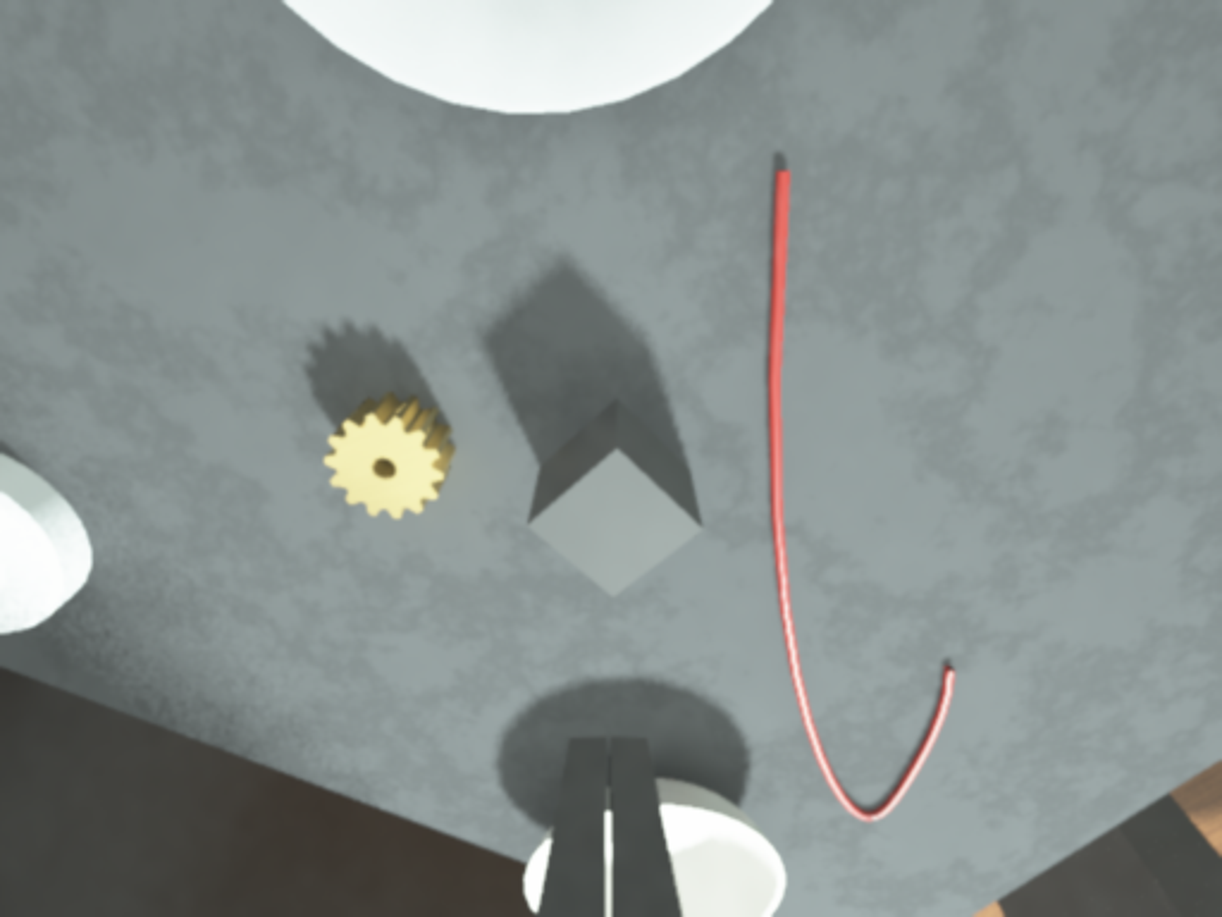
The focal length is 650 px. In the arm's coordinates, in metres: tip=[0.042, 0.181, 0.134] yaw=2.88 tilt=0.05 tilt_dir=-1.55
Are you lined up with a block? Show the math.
Block: pixel (614, 500)
Where the gripper would land: (611, 400)
Gap right in the image ~ 0.001 m
Gap up in the image ~ -0.019 m
Image right, in the arm's axes = (cos(yaw), sin(yaw)) = (cos(2.88), sin(2.88)) = (-0.966, 0.259)
Image up, in the arm's axes = (-sin(yaw), cos(yaw)) = (-0.259, -0.966)
Move = gap right * image right + gap up * image up = 0.001 * (-0.966, 0.259) + (-0.019) * (-0.259, -0.966) = (0.004, 0.019) m
Target = tip + move = (0.042, 0.181) + (0.004, 0.019) = (0.046, 0.200) m
Length of the move = sqrt(0.004**2 + 0.019**2) = 0.019 m
Lined up (within 0.02 m)? 0.019 < 0.02, so yes
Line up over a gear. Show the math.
Gear: pixel (397, 442)
Where the gripper would land: (611, 400)
Gap right in the image ~ -0.080 m
Gap up in the image ~ -0.009 m
Image right, in the arm's axes = (cos(yaw), sin(yaw)) = (cos(2.88), sin(2.88)) = (-0.966, 0.259)
Image up, in the arm's axes = (-sin(yaw), cos(yaw)) = (-0.259, -0.966)
Move = gap right * image right + gap up * image up = -0.080 * (-0.966, 0.259) + (-0.009) * (-0.259, -0.966) = (0.080, -0.012) m
Target = tip + move = (0.042, 0.181) + (0.080, -0.012) = (0.122, 0.169) m
Length of the move = sqrt(0.080**2 + (-0.012)**2) = 0.081 m
Already lined up (within 0.02 m)? 0.081 >= 0.02, so no
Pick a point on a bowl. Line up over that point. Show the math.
Bowl: pixel (700, 856)
Where the gripper would land: (611, 400)
Gap right in the image ~ 0.057 m
Gap up in the image ~ -0.290 m
Image right, in the arm's axes = (cos(yaw), sin(yaw)) = (cos(2.88), sin(2.88)) = (-0.966, 0.259)
Image up, in the arm's axes = (-sin(yaw), cos(yaw)) = (-0.259, -0.966)
Move = gap right * image right + gap up * image up = 0.057 * (-0.966, 0.259) + (-0.290) * (-0.259, -0.966) = (0.020, 0.295) m
Target = tip + move = (0.042, 0.181) + (0.020, 0.295) = (0.062, 0.476) m
Length of the move = sqrt(0.020**2 + 0.295**2) = 0.296 m
Already lined up (within 0.02 m)? 0.296 >= 0.02, so no
